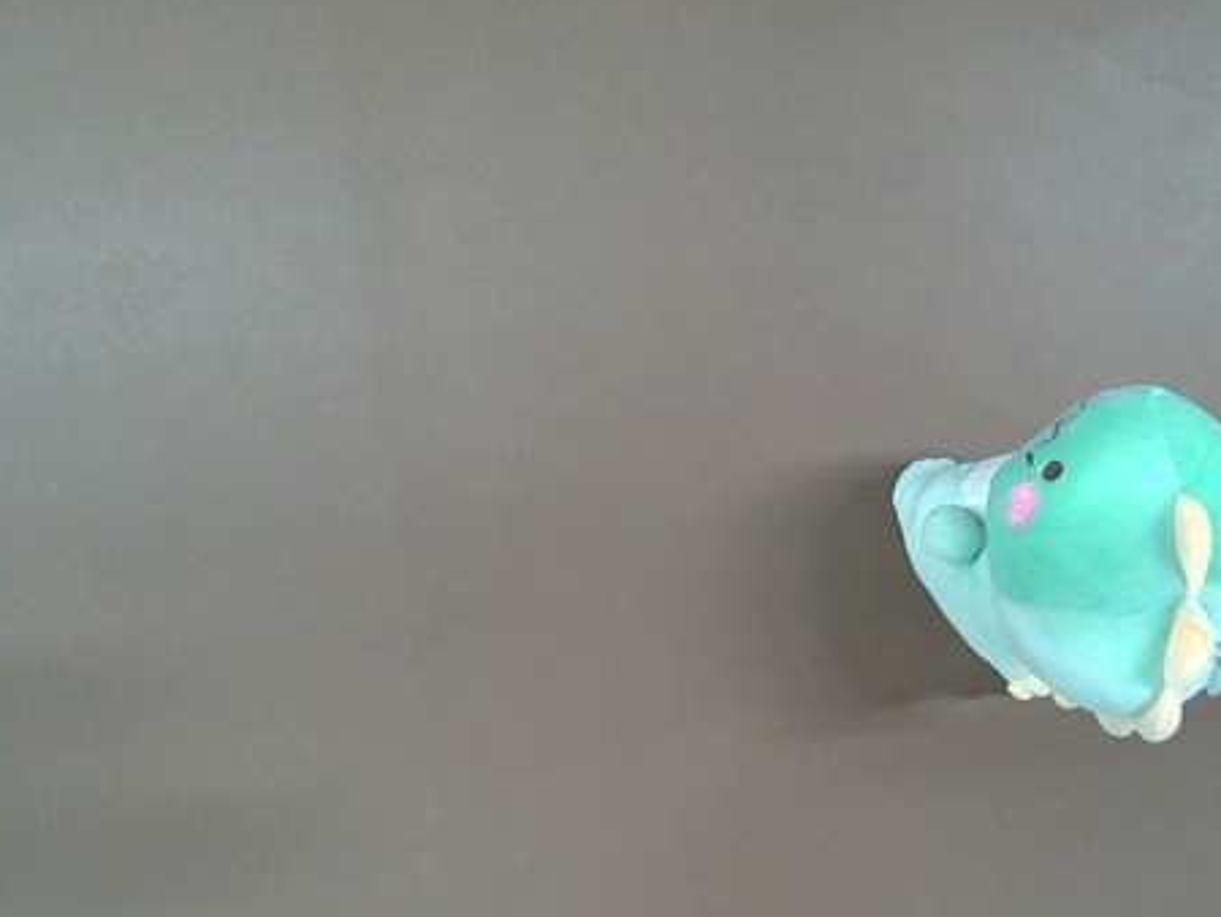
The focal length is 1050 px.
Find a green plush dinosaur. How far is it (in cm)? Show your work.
Location: (1102, 554)
Edge pixels: (1050, 423), (1167, 736)
Span in the image = √((1167 − 1050)² + (736 − 423)²) = 334 px
Real span ≈ 12.6 cm
Depth = focal length × real span ÷ span in the image = 1050 × 12.6 ÷ 334 = 39.6 cm
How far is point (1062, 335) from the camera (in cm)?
52.9
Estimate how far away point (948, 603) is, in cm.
50.4
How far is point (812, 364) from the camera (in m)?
0.52
